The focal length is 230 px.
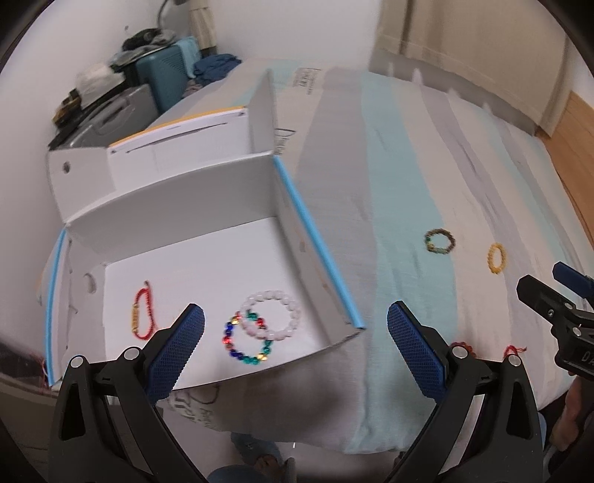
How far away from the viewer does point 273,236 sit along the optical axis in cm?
34.5

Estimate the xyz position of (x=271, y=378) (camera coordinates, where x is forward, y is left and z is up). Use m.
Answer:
(0.238, 0.029, -0.159)

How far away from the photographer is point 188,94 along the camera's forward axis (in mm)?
790

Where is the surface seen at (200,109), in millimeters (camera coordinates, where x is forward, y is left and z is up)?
(645, 329, 467)

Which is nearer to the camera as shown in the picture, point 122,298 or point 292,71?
point 122,298

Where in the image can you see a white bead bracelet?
[271, 316]

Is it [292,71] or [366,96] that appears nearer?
[366,96]

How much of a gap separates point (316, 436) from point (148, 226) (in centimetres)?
36.0

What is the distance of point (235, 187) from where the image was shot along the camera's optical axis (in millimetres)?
294

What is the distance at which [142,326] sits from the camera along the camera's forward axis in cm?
25.4

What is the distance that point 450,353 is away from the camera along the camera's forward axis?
63 millimetres

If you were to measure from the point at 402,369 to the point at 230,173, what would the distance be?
0.338m

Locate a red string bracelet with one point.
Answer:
[141,315]

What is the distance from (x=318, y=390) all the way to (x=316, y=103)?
777 mm

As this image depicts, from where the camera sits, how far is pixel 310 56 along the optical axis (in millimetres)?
868

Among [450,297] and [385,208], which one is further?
[385,208]

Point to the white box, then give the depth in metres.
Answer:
[320, 256], 0.199 metres

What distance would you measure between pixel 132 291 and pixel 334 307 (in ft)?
0.976

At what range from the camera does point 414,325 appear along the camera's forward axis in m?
0.085

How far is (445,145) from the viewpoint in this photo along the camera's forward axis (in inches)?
22.10

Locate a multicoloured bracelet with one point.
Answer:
(247, 342)
